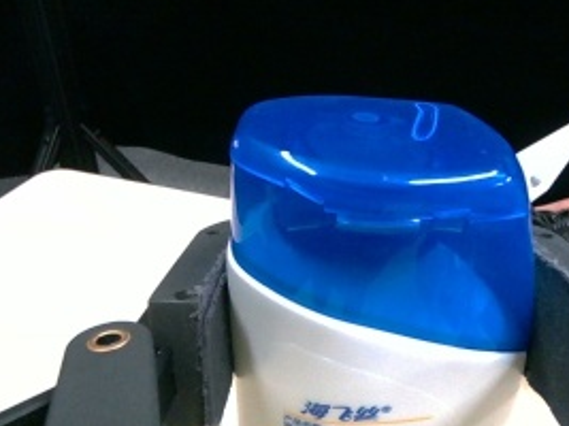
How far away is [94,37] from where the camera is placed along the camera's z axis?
1.257 meters

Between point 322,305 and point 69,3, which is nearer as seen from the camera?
point 322,305

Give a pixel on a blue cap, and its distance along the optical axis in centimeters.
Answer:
(382, 216), 6.6 centimeters

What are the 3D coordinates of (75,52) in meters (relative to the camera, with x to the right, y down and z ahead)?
(-0.551, -0.429, 1.301)

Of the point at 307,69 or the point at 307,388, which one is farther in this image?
the point at 307,69

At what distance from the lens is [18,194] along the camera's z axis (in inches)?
18.52

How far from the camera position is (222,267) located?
0.086m

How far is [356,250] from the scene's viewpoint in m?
0.068

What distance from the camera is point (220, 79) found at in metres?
1.194

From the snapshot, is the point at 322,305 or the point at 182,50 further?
the point at 182,50

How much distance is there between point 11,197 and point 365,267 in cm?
48.3

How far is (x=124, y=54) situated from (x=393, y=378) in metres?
1.330

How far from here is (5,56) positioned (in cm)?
126.1

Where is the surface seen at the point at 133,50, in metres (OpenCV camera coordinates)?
(-0.383, -0.418, 1.238)

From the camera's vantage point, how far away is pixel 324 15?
1.014 m

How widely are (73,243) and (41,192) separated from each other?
0.098m

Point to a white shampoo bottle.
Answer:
(350, 390)

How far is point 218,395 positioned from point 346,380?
0.076 ft

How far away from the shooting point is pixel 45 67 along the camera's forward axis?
4.063ft
